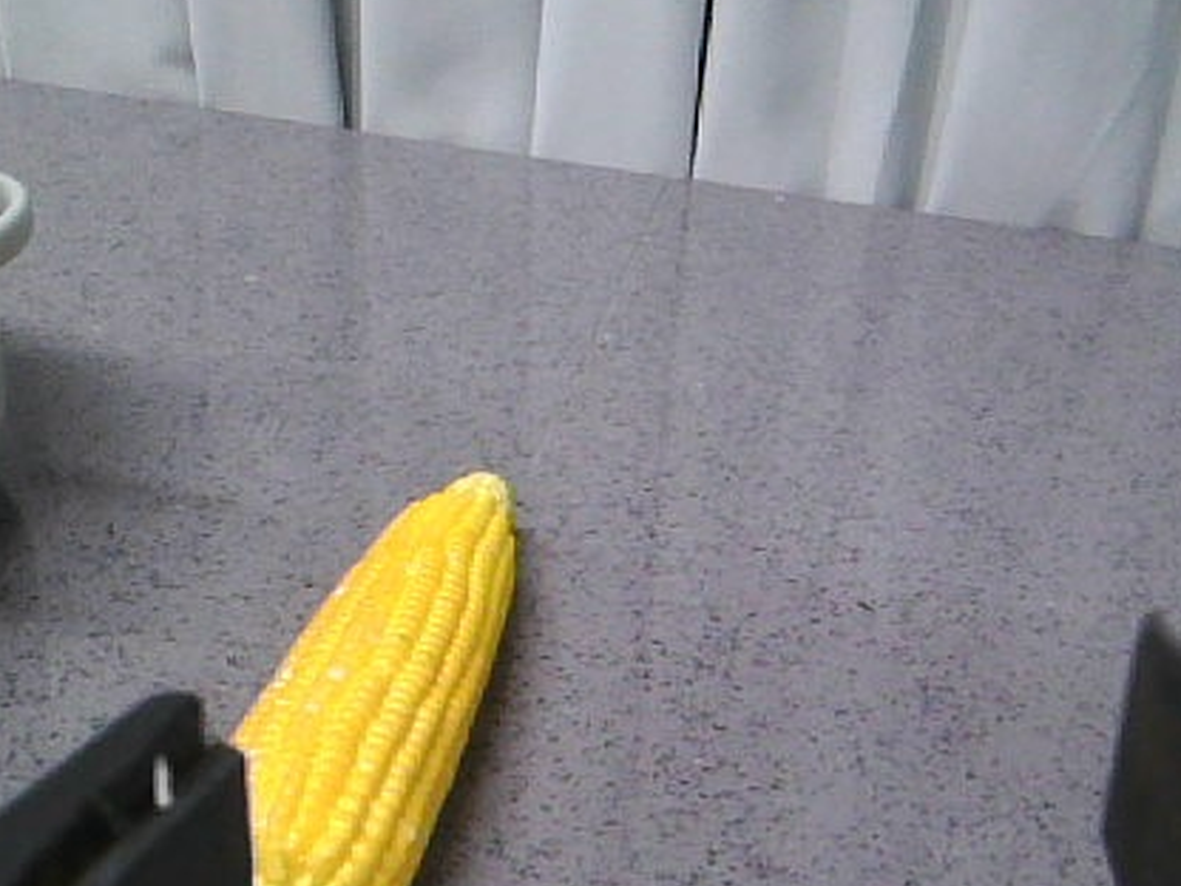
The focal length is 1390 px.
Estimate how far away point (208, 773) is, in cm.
10.8
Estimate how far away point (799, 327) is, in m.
0.62
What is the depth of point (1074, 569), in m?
0.48
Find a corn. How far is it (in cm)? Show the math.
Pixel: (384, 719)
Endpoints: (269, 684), (461, 762)
Size in the image = sqrt((461 - 269)**2 + (762 - 684)**2) = 207 px
True size ~ 5.0 cm
Depth = focal length * true size / size in the image = 1390 * 5.0 / 207 = 33.6 cm
